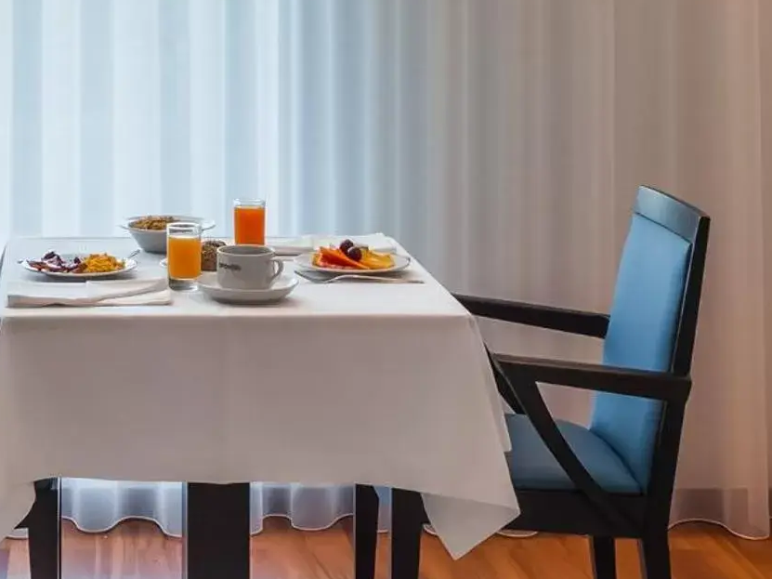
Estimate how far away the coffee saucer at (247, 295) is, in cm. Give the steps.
Edges: (196, 283), (297, 282)
True span ≈ 15.1 cm
Span in the image = √((297 - 196)² + (283 - 282)²) = 101 px
Focal length ≈ 1440 px
Depth = focal length × true span / span in the image = 1440 × 15.1 / 101 = 215.3 cm
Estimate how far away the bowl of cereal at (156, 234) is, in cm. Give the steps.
Edges: (125, 229), (212, 225)
True span ≈ 15.8 cm
Span in the image = √((212 - 125)² + (229 - 225)²) = 87 px
Depth = focal length × true span / span in the image = 1440 × 15.8 / 87 = 261.5 cm
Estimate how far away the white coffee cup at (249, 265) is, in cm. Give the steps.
Edges: (215, 267), (282, 267)
True span ≈ 10.2 cm
Span in the image = 282 - 215 = 67 px
Depth = focal length × true span / span in the image = 1440 × 10.2 / 67 = 219.2 cm
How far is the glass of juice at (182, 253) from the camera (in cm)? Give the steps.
Edges: (185, 221), (183, 287)
True span ≈ 10.8 cm
Span in the image = √((185 - 183)² + (287 - 221)²) = 66 px
Depth = focal length × true span / span in the image = 1440 × 10.8 / 66 = 235.6 cm
